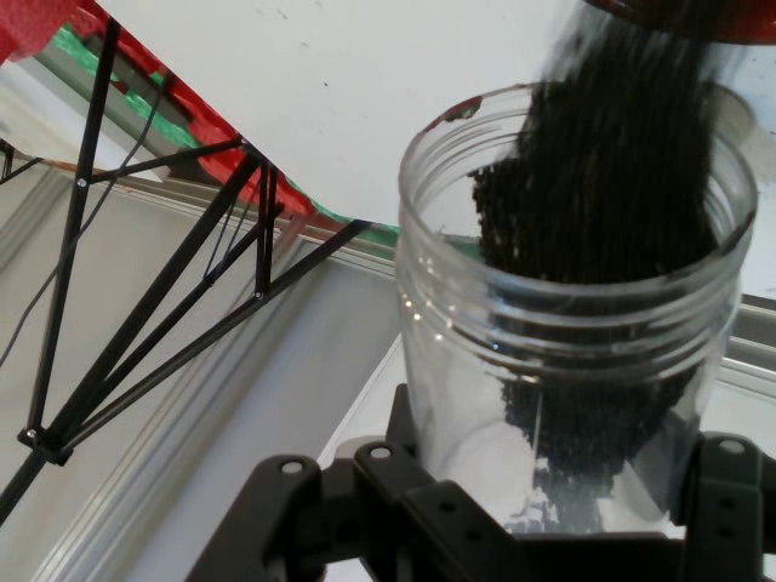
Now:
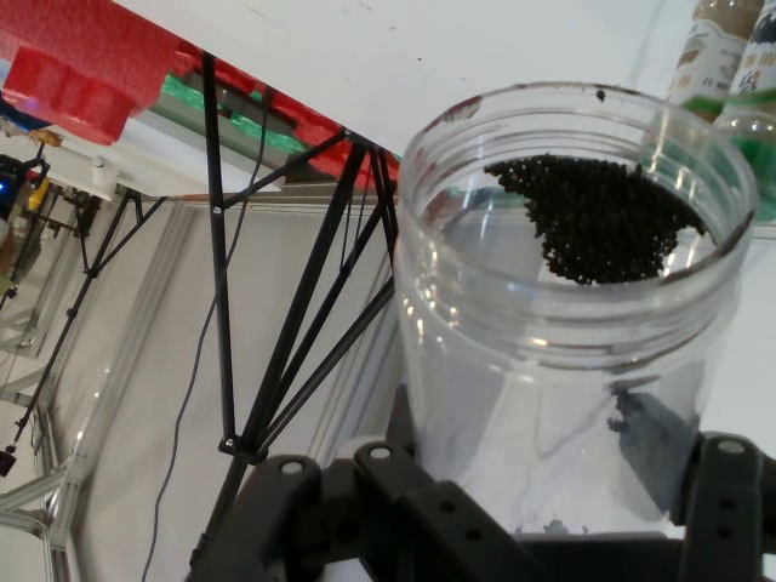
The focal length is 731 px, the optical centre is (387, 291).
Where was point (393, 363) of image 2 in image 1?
[235, 384]
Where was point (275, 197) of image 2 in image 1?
[153, 187]
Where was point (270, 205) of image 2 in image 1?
[148, 195]
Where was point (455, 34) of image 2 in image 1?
[366, 68]
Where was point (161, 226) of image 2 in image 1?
[28, 187]
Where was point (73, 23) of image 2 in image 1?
out of view
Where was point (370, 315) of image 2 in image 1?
[220, 330]
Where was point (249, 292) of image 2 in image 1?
[102, 278]
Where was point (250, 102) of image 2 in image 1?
[149, 83]
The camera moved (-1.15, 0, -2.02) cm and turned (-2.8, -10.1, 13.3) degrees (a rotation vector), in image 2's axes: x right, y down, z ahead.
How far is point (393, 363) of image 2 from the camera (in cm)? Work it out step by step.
Match in image 1: (235, 384)
Lens distortion: small
Without the rotation = (235, 384) rotated by (2.8, 10.1, -13.3) degrees = (386, 364)
Shift in x = 386 - 393 = -7 px, too small to triangulate
Estimated depth ~ 119.8 cm
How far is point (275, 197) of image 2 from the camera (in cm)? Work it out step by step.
Match in image 1: (153, 187)
Lens distortion: small
Without the rotation = (153, 187) rotated by (2.8, 10.1, -13.3) degrees = (266, 196)
Shift in x = 266 - 275 = -9 px, too small to triangulate
Estimated depth ~ 183.9 cm
